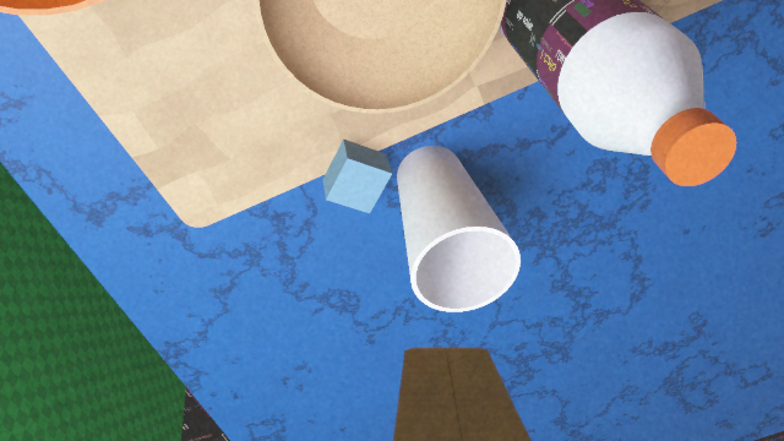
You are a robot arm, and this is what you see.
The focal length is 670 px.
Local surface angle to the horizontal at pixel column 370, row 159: 89°
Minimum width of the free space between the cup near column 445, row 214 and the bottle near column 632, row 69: 0.08 metres
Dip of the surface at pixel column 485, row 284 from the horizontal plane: 85°
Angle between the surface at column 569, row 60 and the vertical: 0°
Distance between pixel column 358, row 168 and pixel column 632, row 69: 0.20 metres
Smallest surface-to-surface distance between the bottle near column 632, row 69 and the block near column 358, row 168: 0.11 metres
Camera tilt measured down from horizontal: 52°
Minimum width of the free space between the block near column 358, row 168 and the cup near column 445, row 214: 0.01 metres
